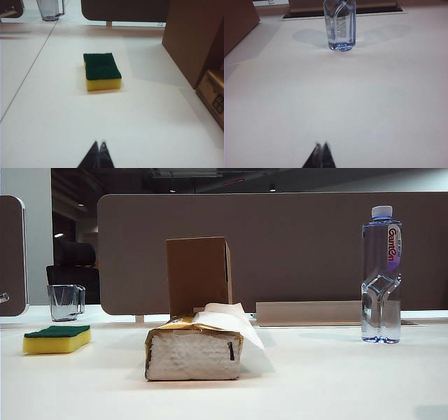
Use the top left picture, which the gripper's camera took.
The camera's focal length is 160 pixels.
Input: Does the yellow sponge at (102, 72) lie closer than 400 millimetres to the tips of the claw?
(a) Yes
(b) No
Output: a
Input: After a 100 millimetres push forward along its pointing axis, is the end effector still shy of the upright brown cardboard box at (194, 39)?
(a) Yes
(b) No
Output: a
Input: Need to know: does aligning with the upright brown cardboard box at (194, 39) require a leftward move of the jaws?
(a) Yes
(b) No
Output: b
